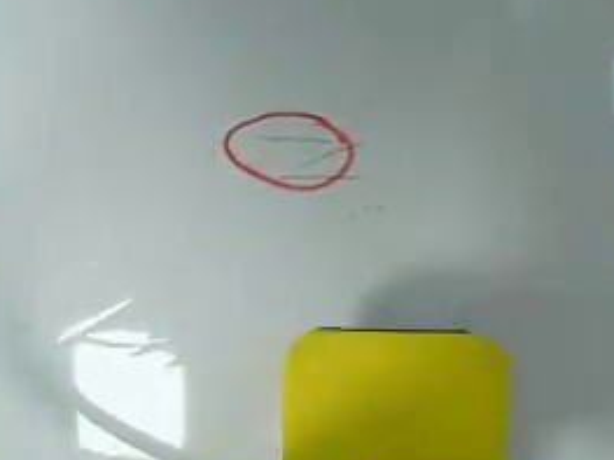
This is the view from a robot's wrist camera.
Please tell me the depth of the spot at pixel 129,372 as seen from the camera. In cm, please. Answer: Roughly 15.7cm
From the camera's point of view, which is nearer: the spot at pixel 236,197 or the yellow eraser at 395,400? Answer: The yellow eraser at 395,400
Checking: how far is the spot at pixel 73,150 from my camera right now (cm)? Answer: Roughly 16.9cm
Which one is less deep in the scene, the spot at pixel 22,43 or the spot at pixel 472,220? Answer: The spot at pixel 472,220
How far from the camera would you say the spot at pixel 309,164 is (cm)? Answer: Roughly 15.8cm
